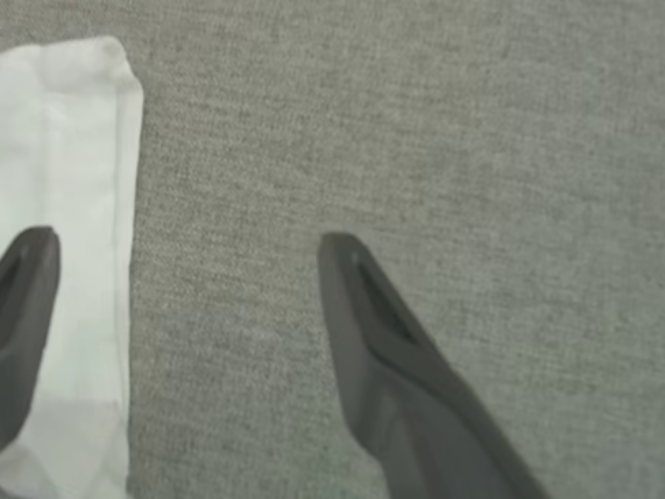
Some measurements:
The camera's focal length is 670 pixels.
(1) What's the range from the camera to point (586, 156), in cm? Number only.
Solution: 16.4
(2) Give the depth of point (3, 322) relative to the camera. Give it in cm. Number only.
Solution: 7.7
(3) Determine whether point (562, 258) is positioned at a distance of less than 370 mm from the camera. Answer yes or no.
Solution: Yes
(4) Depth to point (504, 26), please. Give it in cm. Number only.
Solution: 16.8
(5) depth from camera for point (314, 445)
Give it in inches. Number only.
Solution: 5.6
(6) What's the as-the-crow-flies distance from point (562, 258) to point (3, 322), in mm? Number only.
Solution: 118
